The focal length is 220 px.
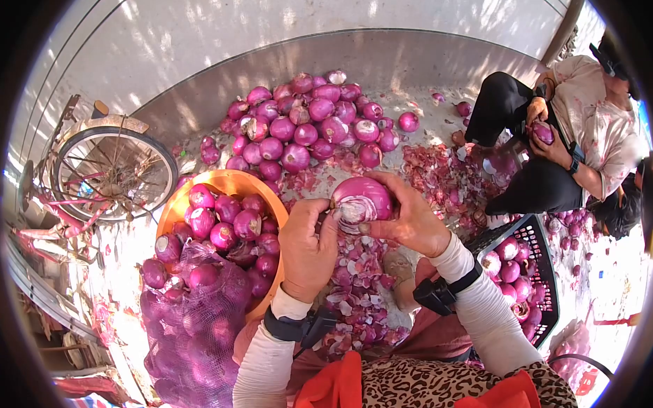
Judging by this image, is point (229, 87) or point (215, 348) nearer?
point (215, 348)

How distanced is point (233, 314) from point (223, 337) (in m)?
0.068

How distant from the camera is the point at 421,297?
25.0 cm

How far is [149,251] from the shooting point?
0.782 metres

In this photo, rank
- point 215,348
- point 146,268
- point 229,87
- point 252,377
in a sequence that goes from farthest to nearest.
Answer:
point 229,87 > point 146,268 > point 215,348 > point 252,377

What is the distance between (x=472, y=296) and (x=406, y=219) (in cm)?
15.7

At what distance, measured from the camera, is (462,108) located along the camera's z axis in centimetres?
86.2

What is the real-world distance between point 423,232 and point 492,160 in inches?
37.22

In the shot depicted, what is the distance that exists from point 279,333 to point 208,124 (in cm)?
98.7

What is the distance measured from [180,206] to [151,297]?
0.344 meters

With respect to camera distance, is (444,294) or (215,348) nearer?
(444,294)

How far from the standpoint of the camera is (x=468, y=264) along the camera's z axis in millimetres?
228

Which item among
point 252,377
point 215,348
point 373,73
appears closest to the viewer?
point 252,377

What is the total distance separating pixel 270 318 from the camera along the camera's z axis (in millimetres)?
235

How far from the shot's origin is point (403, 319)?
0.651 meters

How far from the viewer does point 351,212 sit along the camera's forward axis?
26.8 centimetres

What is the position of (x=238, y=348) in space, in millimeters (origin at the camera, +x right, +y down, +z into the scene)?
(-151, 245, 281)

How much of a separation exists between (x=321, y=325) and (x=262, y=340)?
0.082 metres

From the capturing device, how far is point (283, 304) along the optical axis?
0.239 m

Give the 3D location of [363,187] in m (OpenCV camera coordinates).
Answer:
(0.046, -0.020, 0.258)

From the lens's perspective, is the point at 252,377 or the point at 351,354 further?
the point at 351,354

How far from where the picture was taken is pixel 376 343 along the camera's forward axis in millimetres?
609

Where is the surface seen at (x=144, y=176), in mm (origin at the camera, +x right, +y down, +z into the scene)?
(-1018, -154, 864)
